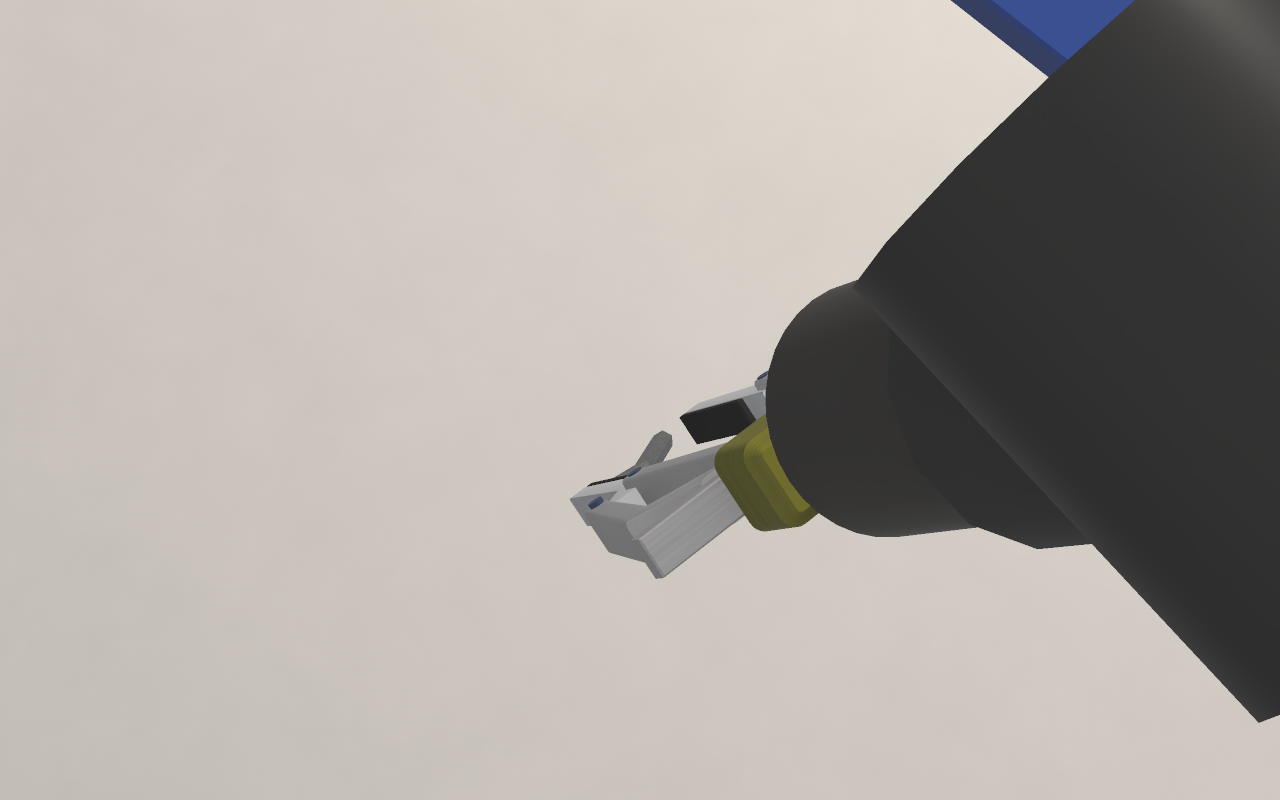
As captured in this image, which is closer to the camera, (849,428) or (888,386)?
(888,386)

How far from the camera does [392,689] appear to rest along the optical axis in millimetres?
1565

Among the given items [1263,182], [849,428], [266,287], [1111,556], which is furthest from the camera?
[266,287]

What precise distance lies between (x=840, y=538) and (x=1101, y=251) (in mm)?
1220

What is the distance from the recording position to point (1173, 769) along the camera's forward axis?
155.6cm

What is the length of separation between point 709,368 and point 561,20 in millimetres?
288

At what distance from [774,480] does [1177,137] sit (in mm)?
187

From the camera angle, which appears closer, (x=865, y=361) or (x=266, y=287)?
(x=865, y=361)

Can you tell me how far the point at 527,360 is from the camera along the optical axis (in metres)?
1.602

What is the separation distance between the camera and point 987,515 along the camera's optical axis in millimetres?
456

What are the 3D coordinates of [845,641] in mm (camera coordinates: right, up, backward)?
(148, -174, -1570)

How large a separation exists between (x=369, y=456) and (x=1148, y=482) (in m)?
1.245

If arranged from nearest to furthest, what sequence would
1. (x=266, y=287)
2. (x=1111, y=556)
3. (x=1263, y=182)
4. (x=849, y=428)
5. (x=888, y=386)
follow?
(x=1263, y=182), (x=1111, y=556), (x=888, y=386), (x=849, y=428), (x=266, y=287)

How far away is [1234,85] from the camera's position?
0.368 meters

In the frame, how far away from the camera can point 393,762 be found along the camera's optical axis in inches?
61.29

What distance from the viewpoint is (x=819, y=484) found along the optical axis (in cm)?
51.9

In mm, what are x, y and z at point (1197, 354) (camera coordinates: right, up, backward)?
(94, 8, -367)

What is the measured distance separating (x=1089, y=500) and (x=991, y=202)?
0.060 metres

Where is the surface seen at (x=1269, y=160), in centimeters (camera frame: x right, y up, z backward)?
(10.6, 4.0, -36.6)

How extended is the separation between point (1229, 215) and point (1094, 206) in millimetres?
22

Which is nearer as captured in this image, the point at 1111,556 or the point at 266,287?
the point at 1111,556

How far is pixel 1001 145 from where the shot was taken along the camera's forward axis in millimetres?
373

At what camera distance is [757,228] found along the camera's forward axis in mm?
1618
